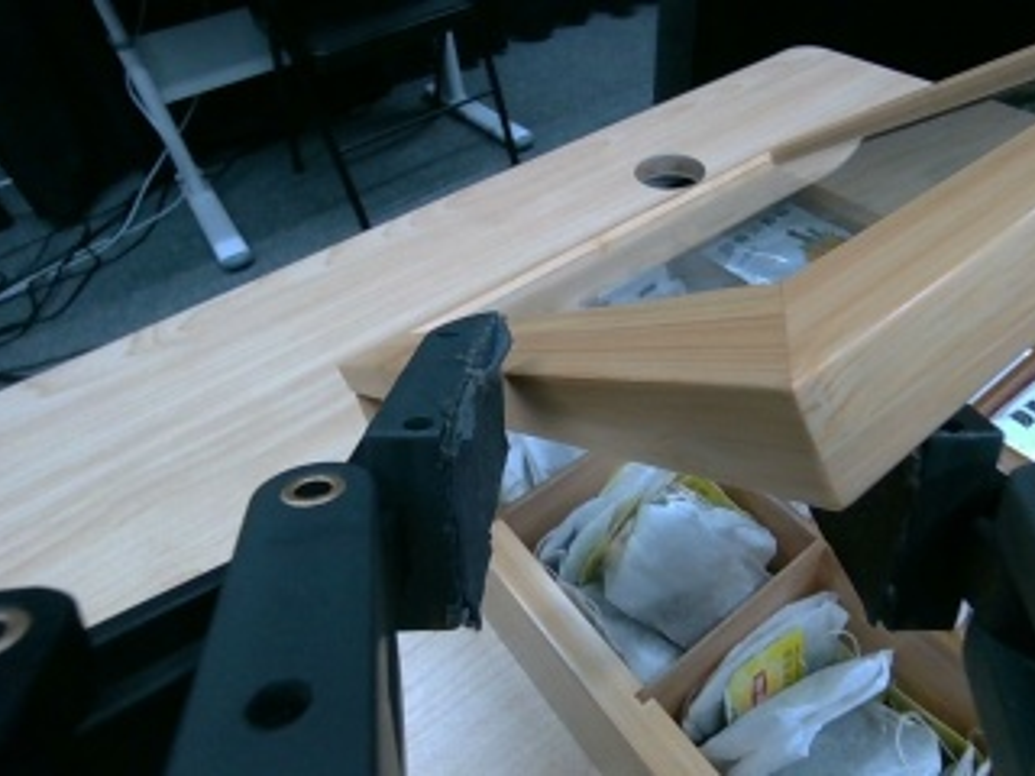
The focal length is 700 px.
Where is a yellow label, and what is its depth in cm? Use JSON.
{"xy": [771, 670], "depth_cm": 19.3}
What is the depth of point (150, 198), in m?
1.827
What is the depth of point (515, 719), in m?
0.243
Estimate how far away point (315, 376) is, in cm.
37.0
